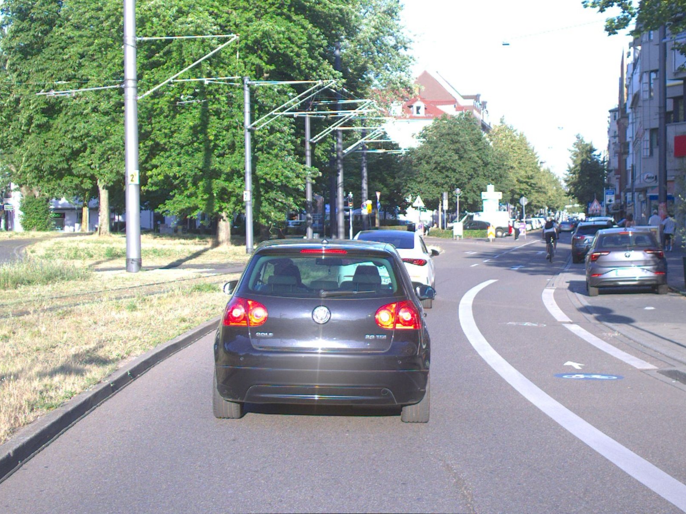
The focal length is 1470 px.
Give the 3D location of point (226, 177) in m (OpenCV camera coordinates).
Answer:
(-5.28, -3.59, 66.38)

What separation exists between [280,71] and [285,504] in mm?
56388

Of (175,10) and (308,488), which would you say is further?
(175,10)

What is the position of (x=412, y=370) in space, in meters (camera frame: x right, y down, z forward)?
(0.51, 0.83, 10.77)

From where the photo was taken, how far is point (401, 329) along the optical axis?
35.9ft

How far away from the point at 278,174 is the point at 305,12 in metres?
6.79

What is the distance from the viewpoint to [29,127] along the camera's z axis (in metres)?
73.4

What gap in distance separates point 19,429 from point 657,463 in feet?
14.7

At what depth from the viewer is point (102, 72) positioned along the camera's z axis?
203ft

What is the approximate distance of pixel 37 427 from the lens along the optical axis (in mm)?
10752

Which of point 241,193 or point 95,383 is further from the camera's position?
point 241,193

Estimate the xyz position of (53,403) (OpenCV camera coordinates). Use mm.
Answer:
(-2341, 1177, 11882)

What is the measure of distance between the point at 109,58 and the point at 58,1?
9.38m

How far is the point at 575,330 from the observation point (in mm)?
23585

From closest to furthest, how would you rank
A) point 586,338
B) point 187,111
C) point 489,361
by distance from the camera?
point 489,361 < point 586,338 < point 187,111

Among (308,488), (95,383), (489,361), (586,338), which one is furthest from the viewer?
(586,338)

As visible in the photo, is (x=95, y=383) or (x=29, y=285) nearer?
(x=95, y=383)

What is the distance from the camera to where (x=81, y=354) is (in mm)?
16433

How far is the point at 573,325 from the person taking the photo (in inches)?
976

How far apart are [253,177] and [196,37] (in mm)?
7081

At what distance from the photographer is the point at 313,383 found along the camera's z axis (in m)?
10.9

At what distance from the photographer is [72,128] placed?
72209mm

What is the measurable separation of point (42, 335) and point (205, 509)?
11.9 metres
